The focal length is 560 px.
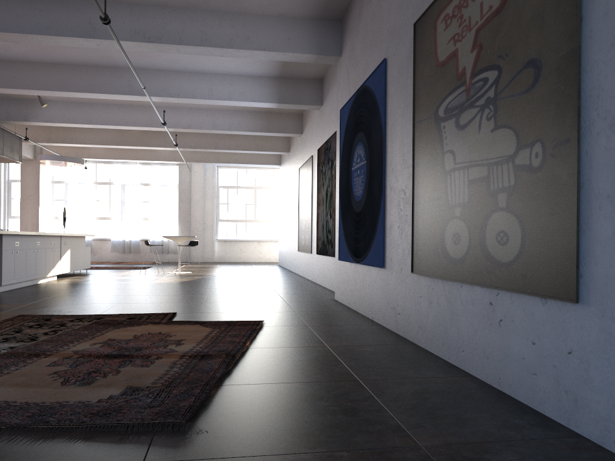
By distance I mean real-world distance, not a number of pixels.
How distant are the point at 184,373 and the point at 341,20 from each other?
19.7ft

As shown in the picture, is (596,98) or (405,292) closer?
(596,98)

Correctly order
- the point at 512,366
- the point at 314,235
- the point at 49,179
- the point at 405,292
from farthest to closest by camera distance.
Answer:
the point at 49,179 → the point at 314,235 → the point at 405,292 → the point at 512,366

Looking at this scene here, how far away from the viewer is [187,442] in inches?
91.6

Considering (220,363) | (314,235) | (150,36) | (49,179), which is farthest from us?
(49,179)

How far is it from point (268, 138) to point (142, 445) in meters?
14.6

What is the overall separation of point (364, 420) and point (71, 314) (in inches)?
183

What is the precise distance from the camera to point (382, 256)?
18.3 feet

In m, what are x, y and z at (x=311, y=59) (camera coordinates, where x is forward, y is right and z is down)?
(8.06, 0.05, -2.46)

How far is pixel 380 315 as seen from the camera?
5.67m

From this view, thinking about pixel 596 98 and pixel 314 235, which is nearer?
pixel 596 98

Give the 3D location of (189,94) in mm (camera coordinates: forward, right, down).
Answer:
(10433, -2180, -2524)

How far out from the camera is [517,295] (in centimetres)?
296

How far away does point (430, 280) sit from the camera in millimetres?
4264

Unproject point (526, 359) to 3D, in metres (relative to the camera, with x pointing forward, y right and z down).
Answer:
(2.86, 1.15, 0.68)

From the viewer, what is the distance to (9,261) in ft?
29.8

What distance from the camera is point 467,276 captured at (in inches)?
140

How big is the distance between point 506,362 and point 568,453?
894mm

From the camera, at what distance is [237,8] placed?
7558 mm

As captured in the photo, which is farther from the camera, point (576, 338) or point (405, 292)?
point (405, 292)

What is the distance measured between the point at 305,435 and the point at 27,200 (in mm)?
18132

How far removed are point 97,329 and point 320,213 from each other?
20.6ft

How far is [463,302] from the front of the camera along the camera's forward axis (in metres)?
3.65
